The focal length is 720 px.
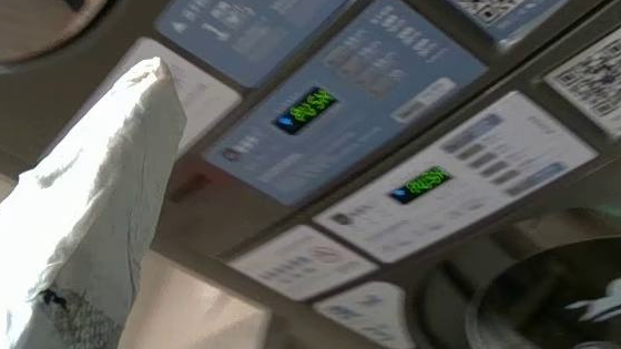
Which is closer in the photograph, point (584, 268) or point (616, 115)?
point (616, 115)

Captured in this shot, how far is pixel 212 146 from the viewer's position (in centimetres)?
73.3

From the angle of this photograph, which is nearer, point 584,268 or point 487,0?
point 487,0

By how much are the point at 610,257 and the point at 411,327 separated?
307 millimetres

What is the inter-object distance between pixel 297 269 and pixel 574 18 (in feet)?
1.683

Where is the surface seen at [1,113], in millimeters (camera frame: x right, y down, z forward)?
(-342, -69, 824)

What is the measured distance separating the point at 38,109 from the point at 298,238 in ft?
1.049

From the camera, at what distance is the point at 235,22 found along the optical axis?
58.7 centimetres

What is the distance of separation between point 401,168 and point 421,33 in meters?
0.169

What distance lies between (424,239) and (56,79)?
0.414 m

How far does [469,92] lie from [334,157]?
164 millimetres

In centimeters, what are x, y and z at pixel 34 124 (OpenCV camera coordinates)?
(-30.8, -5.7, 82.7)

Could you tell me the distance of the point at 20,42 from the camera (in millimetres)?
696

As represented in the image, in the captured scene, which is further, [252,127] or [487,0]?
[252,127]

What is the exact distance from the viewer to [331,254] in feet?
2.803

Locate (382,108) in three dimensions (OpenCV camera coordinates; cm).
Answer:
(6.2, -5.8, 61.7)

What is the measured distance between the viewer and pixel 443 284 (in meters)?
0.882

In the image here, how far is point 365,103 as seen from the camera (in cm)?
61.7

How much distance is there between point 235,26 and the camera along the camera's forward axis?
59.2 centimetres

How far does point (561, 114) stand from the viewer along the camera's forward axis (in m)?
0.580

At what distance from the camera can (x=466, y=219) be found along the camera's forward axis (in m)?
0.714
